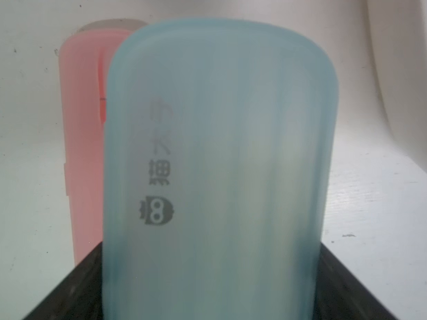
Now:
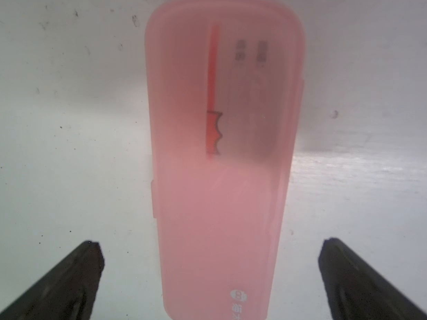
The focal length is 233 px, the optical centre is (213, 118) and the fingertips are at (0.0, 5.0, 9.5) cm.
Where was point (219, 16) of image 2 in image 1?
[105, 42]
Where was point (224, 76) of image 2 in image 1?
[109, 75]
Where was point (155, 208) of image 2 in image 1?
[67, 188]
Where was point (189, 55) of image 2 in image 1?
[87, 66]
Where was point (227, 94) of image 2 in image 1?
[111, 85]
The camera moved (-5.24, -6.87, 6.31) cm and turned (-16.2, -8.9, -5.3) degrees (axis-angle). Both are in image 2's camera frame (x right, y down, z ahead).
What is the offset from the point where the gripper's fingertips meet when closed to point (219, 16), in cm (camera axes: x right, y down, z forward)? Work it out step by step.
Match in image 1: (105, 42)
Lens distortion: small
Without the rotation = (105, 42) rotated by (16.2, 8.9, 5.3) degrees = (145, -43)
Shift in x = 145 − 219 = -74 px
Pixels from centre = 145 − 213 = -68 px
Depth = (focal length × move right − pixels from centre × move ahead) ÷ shift = (233 × (-5.24) − (-68) × 6.31) ÷ (-74) = (-1220.92 − (-429.08)) ÷ (-74) = -791.84 ÷ (-74) = 10.7 cm
Right of the camera ≈ 0.3 cm
Down from the camera ≈ -4.4 cm
Offset = (right, down, depth) − fingertips = (0.3, -4.4, 10.7) − (0.0, 5.0, 9.5) = (0.3, -9.4, 1.2) cm
Would the fingertips close on that exact spot? no
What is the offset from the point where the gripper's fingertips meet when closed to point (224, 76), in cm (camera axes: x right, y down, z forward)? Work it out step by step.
Match in image 1: (109, 75)
Lens distortion: small
Without the rotation = (109, 75) rotated by (16.2, 8.9, 5.3) degrees = (150, -3)
Shift in y = -3 − 76 = -79 px
Pixels from centre = -3 − 118 = -121 px
Depth = (focal length × move down − pixels from centre × move ahead) ÷ shift = (233 × (-6.87) − (-121) × 6.31) ÷ (-79) = (-1600.71 − (-763.51)) ÷ (-79) = -837.2 ÷ (-79) = 10.6 cm
Right of the camera = (x − centre x) × depth ÷ focal length = (224 − 213) × 10.6 ÷ 233 = 0.5 cm
Down from the camera = (y − centre y) × depth ÷ focal length = (76 − 118) × 10.6 ÷ 233 = -1.9 cm
Offset = (right, down, depth) − fingertips = (0.5, -1.9, 10.6) − (0.0, 5.0, 9.5) = (0.5, -6.9, 1.1) cm
Would the fingertips close on that exact spot? no
